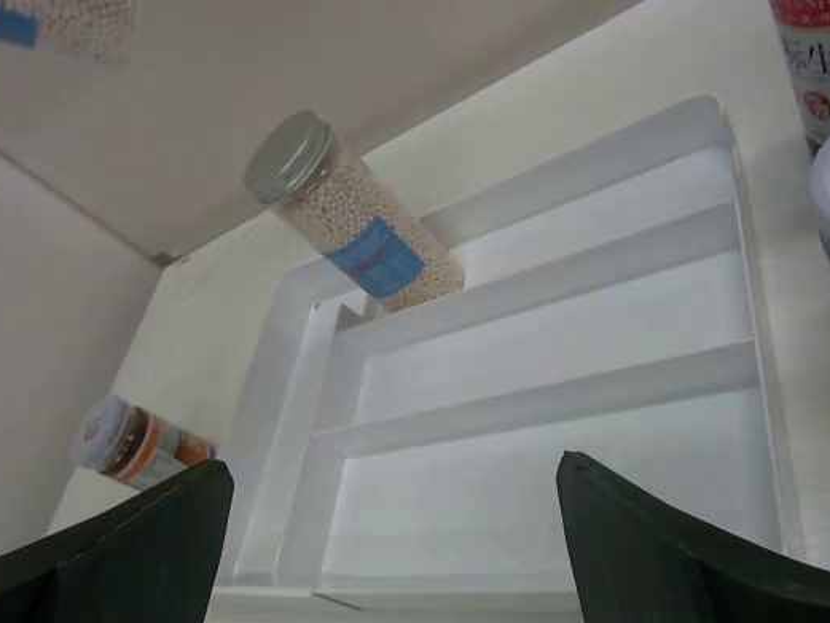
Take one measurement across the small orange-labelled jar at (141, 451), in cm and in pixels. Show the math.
Real span ≈ 5.7 cm
Opposite edges: (126, 484), (157, 417)
Span in the image = sqrt((157 - 126)^2 + (484 - 417)^2) = 74 px
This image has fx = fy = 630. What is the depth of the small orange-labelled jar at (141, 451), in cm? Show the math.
Depth = focal length * real span / span in the image = 630 * 5.7 / 74 = 48.5 cm
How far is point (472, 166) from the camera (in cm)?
50.6
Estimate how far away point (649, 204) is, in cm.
36.4
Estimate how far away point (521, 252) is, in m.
0.412
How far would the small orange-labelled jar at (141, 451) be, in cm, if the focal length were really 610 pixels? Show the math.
Depth = focal length * real span / span in the image = 610 * 5.7 / 74 = 47.0 cm
